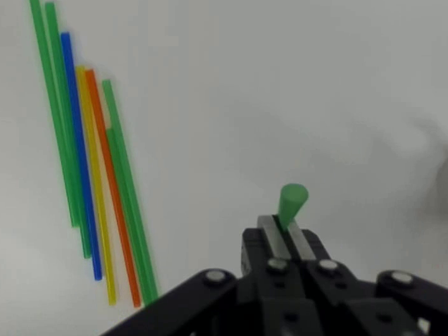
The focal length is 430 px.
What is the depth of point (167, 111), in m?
0.406
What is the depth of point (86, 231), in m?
0.446
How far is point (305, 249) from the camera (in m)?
0.141
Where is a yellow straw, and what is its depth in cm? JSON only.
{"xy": [79, 70], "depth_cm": 40.2}
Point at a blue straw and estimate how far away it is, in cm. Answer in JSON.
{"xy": [64, 35], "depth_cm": 39.6}
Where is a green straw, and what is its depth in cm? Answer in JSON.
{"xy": [107, 83], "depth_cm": 40.3}
